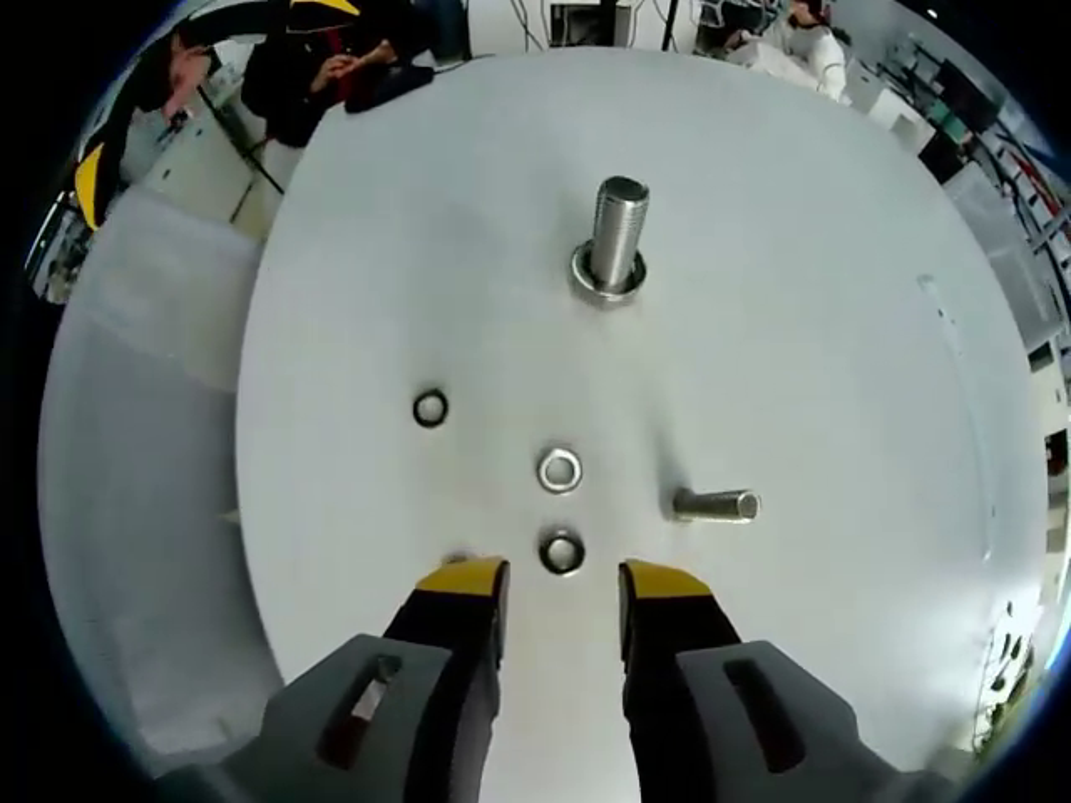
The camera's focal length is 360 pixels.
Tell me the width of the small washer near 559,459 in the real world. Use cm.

Around 1.8 centimeters, I'd say.

